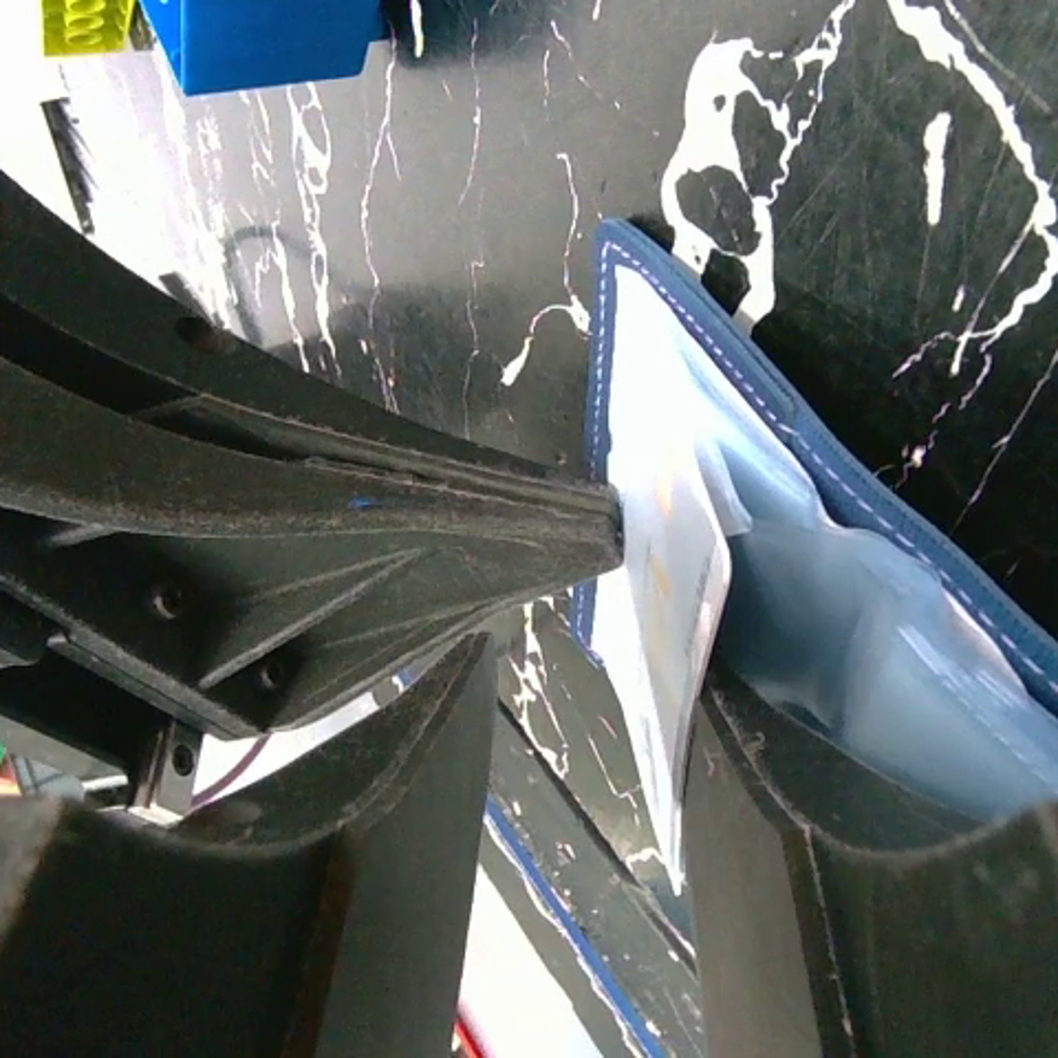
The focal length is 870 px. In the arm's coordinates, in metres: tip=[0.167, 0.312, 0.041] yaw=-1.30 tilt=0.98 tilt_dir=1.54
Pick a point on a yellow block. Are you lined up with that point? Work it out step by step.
Yellow block: pixel (95, 31)
Spot straight below the gripper: (633, 627)
Gap right in the image ≈ -0.339 m
Gap up in the image ≈ 0.069 m
Image right, in the arm's axes = (cos(yaw), sin(yaw)) = (cos(-1.30), sin(-1.30)) = (0.267, -0.964)
Image up, in the arm's axes = (-sin(yaw), cos(yaw)) = (0.964, 0.267)
Move = gap right × image right + gap up × image up = -0.339 × (0.267, -0.964) + 0.069 × (0.964, 0.267) = (-0.024, 0.345) m
Goal = tip + move = (0.167, 0.312) + (-0.024, 0.345) = (0.143, 0.657) m
Length of the move = √((-0.024)² + 0.345²) = 0.346 m
Lined up (within 0.02 m)? 0.346 ≥ 0.02, so no
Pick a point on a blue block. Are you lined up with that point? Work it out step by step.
Blue block: pixel (223, 45)
Spot straight below the gripper: (633, 627)
Gap right in the image ≈ -0.099 m
Gap up in the image ≈ 0.085 m
Image right, in the arm's axes = (cos(yaw), sin(yaw)) = (cos(-1.30), sin(-1.30)) = (0.267, -0.964)
Image up, in the arm's axes = (-sin(yaw), cos(yaw)) = (0.964, 0.267)
Move = gap right × image right + gap up × image up = -0.099 × (0.267, -0.964) + 0.085 × (0.964, 0.267) = (0.056, 0.118) m
Goal = tip + move = (0.167, 0.312) + (0.056, 0.118) = (0.223, 0.430) m
Length of the move = √(0.056² + 0.118²) = 0.131 m
Lined up (within 0.02 m)? 0.131 ≥ 0.02, so no
